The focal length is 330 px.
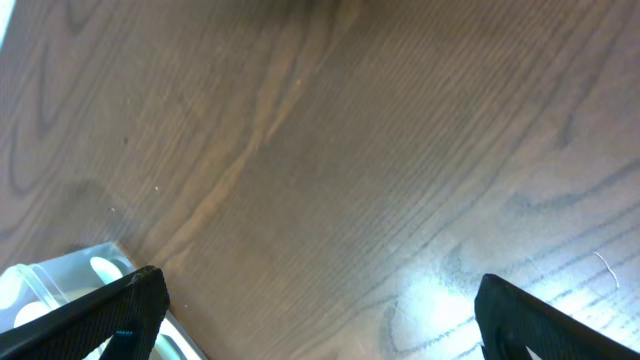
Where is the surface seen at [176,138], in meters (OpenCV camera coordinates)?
(-0.144, -0.041, 0.333)

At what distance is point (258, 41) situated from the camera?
0.286 m

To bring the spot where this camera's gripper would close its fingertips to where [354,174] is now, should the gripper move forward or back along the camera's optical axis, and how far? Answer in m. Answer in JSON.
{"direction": "forward", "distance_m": 0.183}

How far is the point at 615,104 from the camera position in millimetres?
213

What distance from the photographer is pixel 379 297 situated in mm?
290

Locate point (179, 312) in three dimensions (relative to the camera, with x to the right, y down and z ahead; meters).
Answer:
(-0.159, 0.154, 0.372)

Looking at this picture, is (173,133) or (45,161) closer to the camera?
(173,133)

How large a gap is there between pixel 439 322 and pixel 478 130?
164mm

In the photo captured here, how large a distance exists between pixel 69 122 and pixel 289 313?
337 mm

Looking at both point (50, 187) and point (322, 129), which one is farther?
point (50, 187)

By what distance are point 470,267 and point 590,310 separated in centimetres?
8.6

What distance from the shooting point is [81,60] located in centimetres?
35.8

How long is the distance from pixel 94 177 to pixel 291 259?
0.261m

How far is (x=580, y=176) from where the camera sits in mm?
226

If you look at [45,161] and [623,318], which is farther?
[45,161]

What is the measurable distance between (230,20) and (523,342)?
12.17 inches

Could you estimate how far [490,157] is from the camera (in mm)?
242

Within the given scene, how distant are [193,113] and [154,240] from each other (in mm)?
155

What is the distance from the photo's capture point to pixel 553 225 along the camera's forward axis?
23.6 centimetres

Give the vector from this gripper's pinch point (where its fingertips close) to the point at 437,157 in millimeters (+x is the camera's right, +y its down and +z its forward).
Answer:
(95, -51, 159)

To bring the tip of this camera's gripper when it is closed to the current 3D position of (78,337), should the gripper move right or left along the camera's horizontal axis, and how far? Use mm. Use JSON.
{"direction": "left", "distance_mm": 48}

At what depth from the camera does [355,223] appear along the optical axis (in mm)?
285

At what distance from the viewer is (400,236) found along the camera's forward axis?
275 millimetres

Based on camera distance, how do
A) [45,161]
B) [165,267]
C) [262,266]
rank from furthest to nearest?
1. [45,161]
2. [165,267]
3. [262,266]

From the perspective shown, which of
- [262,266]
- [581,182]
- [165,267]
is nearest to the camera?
[581,182]

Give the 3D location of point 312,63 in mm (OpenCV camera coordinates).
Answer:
(-4, -97, 274)

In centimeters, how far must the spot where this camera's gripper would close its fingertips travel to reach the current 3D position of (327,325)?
24.2
